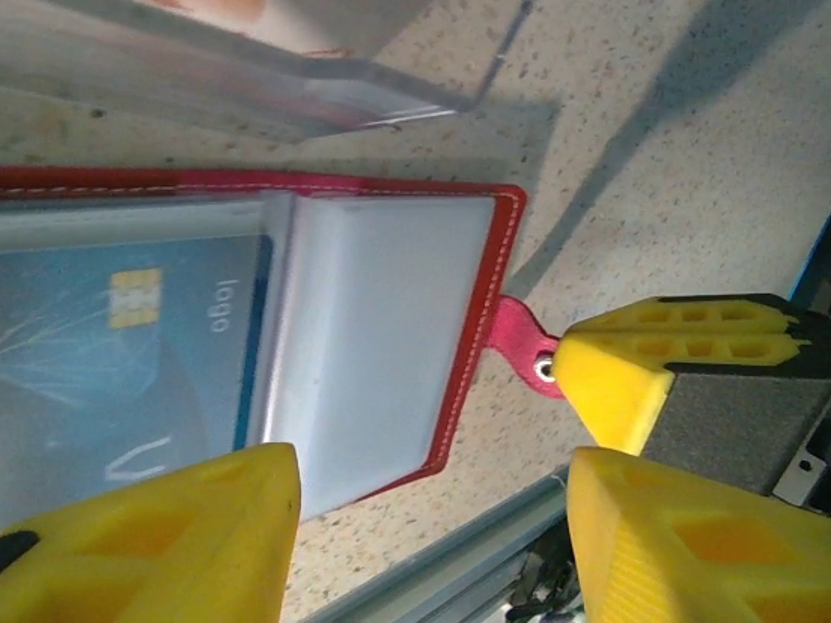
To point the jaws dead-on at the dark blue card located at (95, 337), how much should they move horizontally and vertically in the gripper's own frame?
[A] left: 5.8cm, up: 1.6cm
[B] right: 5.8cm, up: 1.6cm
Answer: A
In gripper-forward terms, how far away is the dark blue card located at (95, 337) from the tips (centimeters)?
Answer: 1.4cm
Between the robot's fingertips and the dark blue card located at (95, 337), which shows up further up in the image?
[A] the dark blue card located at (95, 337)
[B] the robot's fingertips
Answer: A
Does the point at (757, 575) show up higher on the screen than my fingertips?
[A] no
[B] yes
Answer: A
